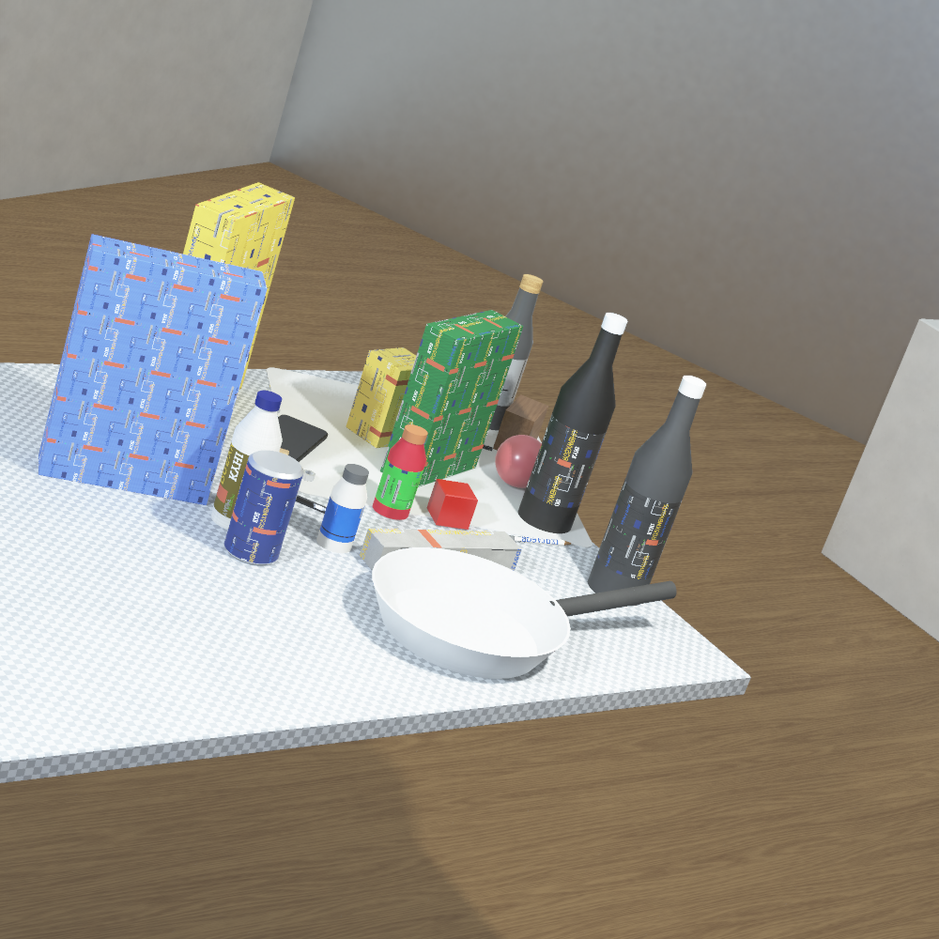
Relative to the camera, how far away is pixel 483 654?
7.175ft

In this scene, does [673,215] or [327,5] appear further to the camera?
[327,5]

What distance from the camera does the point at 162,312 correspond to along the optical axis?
2284mm

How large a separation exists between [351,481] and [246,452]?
0.13 metres

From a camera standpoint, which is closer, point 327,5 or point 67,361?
point 67,361

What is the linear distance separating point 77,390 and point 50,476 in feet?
0.38

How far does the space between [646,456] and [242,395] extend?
2.029 feet

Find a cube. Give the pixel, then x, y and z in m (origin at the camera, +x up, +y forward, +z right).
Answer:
[452,504], at (-0.045, 2.543, -0.022)

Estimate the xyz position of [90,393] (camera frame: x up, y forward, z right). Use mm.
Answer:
(88, 2311, -442)

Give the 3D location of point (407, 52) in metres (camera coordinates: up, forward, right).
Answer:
(1.364, 6.467, -0.201)

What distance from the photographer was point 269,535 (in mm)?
2287

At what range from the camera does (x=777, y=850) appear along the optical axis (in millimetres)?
3712

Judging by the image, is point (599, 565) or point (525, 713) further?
point (599, 565)

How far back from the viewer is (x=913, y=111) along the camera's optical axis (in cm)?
572.4

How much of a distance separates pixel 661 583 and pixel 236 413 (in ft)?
2.12

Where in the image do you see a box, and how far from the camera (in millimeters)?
(456,389), 2602 millimeters

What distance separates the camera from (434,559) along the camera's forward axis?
2.38 meters

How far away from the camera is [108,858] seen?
308.1 centimetres

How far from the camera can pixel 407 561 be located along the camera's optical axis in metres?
2.36
